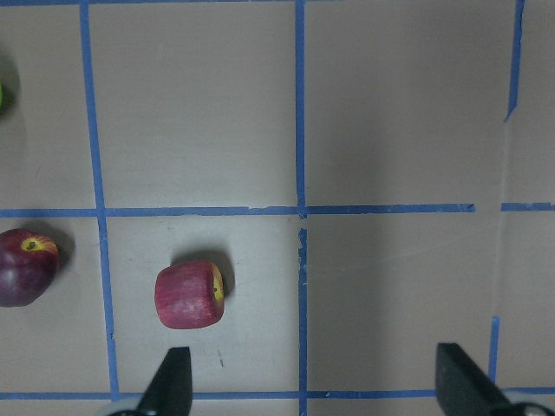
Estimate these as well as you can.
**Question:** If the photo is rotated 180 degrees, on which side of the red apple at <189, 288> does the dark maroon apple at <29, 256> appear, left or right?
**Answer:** Right

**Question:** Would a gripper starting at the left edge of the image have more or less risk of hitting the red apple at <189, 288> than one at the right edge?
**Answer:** More

